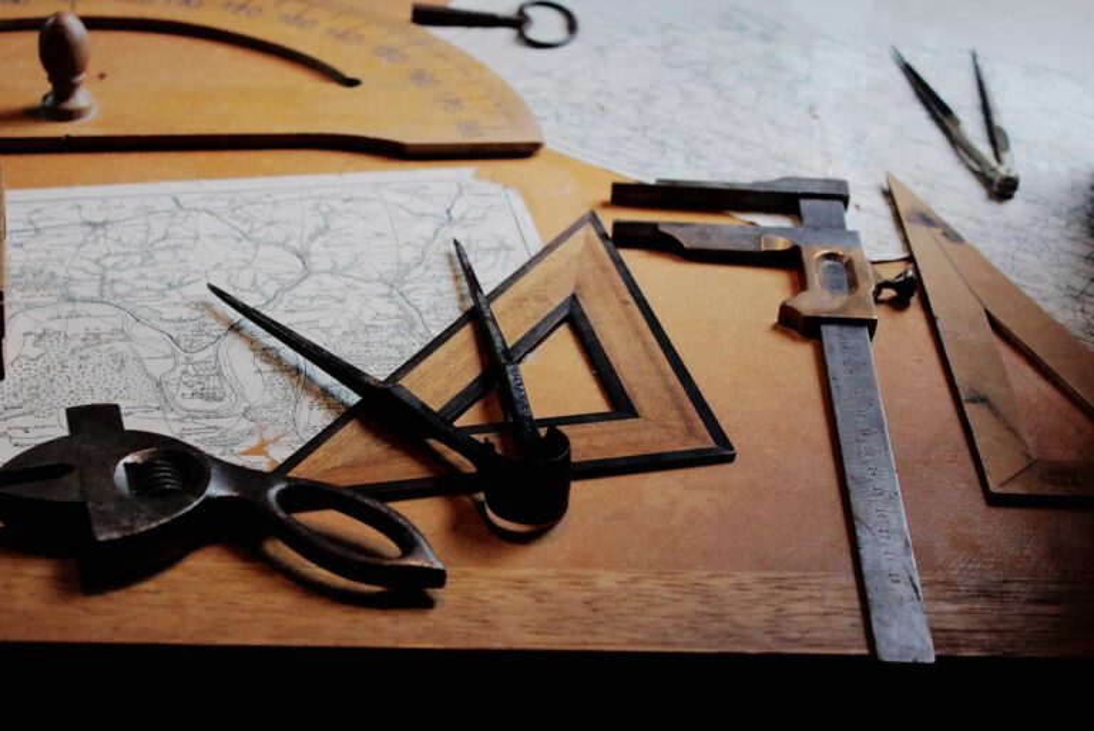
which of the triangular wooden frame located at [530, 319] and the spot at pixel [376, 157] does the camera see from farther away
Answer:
the spot at pixel [376, 157]
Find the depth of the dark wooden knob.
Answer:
101.1 cm
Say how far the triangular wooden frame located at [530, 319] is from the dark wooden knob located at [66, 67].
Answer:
33.6 cm
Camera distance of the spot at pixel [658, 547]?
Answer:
78.1 cm
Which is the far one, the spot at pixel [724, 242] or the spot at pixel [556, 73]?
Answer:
the spot at pixel [556, 73]
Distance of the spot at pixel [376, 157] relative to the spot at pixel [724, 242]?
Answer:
22.5 cm
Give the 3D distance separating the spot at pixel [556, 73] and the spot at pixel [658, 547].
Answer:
48.4 cm
